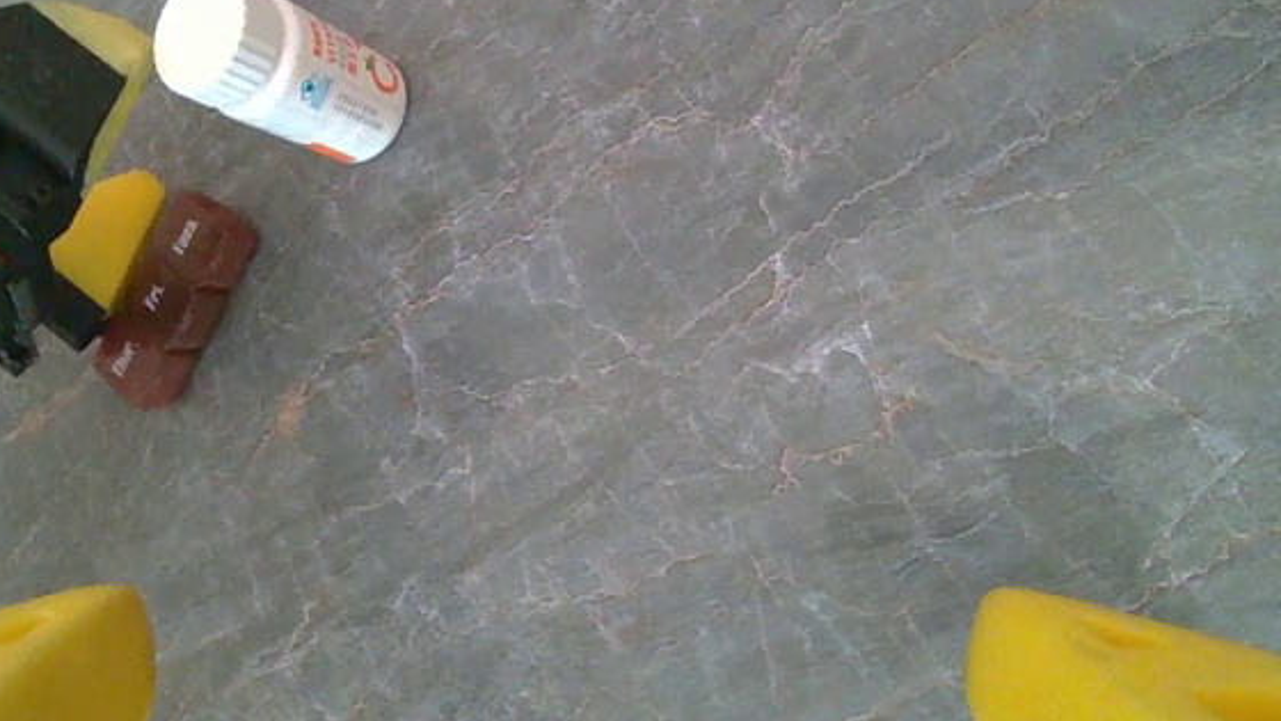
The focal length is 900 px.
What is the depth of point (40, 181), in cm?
26.1
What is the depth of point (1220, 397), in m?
0.21
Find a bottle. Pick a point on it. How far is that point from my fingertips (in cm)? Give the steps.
Where the fingertips would meet: at (561, 631), depth ~ 9.3 cm
Bottle: at (273, 69), depth ~ 28.4 cm
Ahead = object depth - fingertip depth = 28.4 - 9.3 = 19.1 cm
Right of the fingertips ~ -9.1 cm
Down from the fingertips ~ -10.7 cm
Total distance = sqrt(ahead**2 + right**2 + down**2) = sqrt(19.1**2 + (-9.1)**2 + (-10.7)**2) = 23.7 cm
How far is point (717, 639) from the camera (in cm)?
25.7
